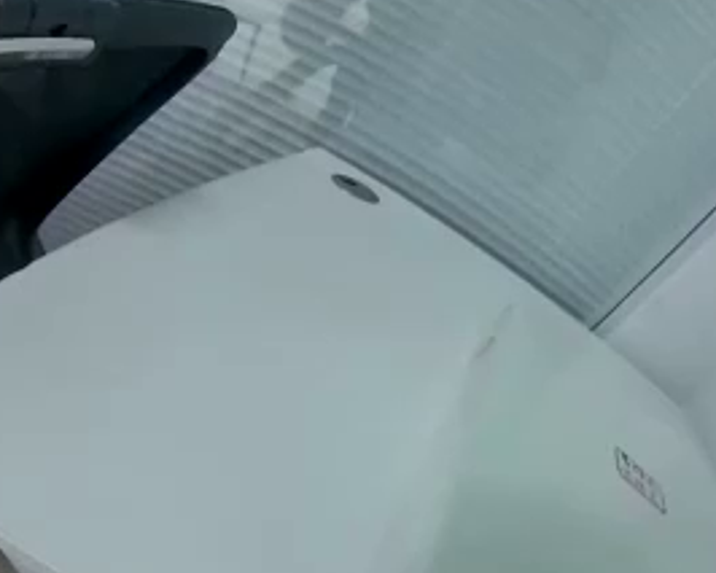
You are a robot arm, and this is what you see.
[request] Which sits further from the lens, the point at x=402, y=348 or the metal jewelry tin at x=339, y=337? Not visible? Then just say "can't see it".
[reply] can't see it
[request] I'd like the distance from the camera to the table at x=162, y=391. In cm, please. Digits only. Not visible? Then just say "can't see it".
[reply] 20.0
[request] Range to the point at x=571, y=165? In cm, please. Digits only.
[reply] 57.2
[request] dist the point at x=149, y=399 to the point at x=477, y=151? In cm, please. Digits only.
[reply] 55.3
